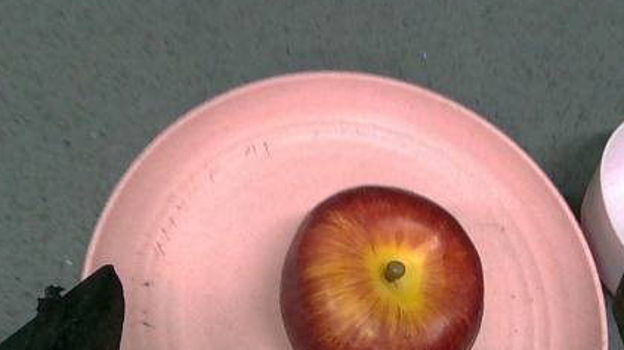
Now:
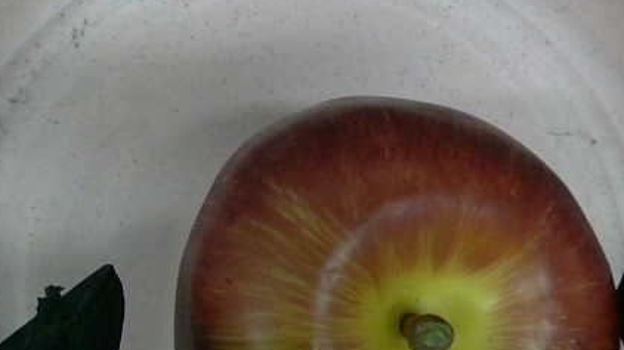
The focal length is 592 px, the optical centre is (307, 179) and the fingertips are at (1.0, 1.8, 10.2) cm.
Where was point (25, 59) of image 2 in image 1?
[186, 186]
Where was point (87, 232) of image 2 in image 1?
[218, 277]
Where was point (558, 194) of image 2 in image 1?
[448, 218]
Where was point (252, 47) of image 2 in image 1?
[306, 180]
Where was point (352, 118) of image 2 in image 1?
[361, 189]
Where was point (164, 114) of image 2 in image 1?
[259, 214]
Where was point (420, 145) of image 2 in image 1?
[388, 196]
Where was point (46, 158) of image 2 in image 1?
[195, 238]
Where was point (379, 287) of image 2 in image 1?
[374, 251]
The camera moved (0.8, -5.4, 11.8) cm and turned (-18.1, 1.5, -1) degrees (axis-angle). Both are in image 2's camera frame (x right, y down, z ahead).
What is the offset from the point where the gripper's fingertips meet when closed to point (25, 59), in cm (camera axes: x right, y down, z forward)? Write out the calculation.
Match in image 1: (186, 186)
Lens distortion: small
Without the rotation = (186, 186) rotated by (18.1, -1.5, 1) degrees = (165, -10)
Shift in x = 165 - 25 = 140 px
Pixels from centre = 165 - 307 = -142 px
Depth = (focal length * move right - pixels from centre * move ahead) / shift = (592 * 0.8 - (-142) * 11.8) / 140 = (473.6 - (-1675.6)) / 140 = 2149.2 / 140 = 15.4 cm
Right of the camera = (x - centre x) * depth / focal length = (25 - 307) * 15.4 / 592 = -7.3 cm
Down from the camera = (y - centre y) * depth / focal length = (59 - 179) * 15.4 / 592 = -3.1 cm
Offset = (right, down, depth) - fingertips = (-7.3, -3.1, 15.4) - (1.0, 1.8, 10.2) = (-8.3, -4.9, 5.2) cm
Between the fingers? no
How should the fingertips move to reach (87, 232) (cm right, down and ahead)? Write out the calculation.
Match in image 1: (218, 277)
Lens distortion: small
Without the rotation = (218, 277) rotated by (18.1, -1.5, 1) degrees = (202, 87)
Shift in y = 87 - 232 = -145 px
Pixels from centre = 87 - 179 = -92 px
Depth = (focal length * move down - pixels from centre * move ahead) / shift = (592 * (-5.4) - (-92) * 11.8) / (-145) = (-3196.8 - (-1085.6)) / (-145) = -2111.2 / (-145) = 14.6 cm
Right of the camera = (x - centre x) * depth / focal length = (87 - 307) * 14.6 / 592 = -5.4 cm
Down from the camera = (y - centre y) * depth / focal length = (232 - 179) * 14.6 / 592 = 1.3 cm
Offset = (right, down, depth) - fingertips = (-5.4, 1.3, 14.6) - (1.0, 1.8, 10.2) = (-6.4, -0.5, 4.4) cm
Between the fingers? no
